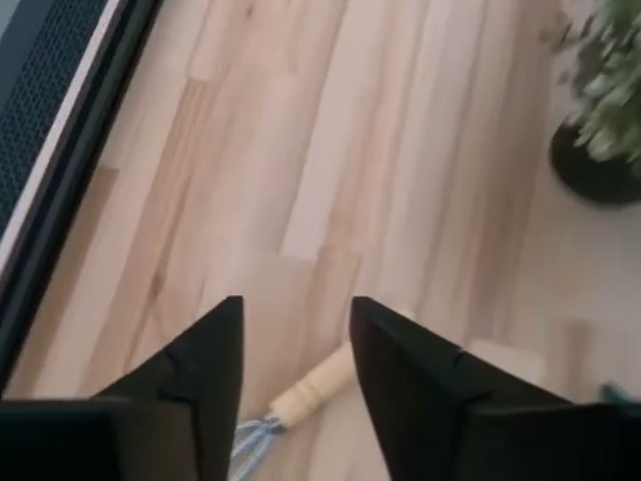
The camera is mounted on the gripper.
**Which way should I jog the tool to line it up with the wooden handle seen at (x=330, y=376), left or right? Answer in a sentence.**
Relative to my fingers, the wooden handle seen at (x=330, y=376) is on my right.

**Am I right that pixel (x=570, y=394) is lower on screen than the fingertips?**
Yes.

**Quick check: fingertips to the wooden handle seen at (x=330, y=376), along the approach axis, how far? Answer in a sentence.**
To be level with the wooden handle seen at (x=330, y=376), the gripper must still advance 0.105 metres.

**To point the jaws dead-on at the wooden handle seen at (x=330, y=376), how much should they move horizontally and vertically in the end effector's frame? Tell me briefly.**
Shift 0.028 metres right and 0.096 metres down.

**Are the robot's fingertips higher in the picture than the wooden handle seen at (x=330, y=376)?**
Yes.

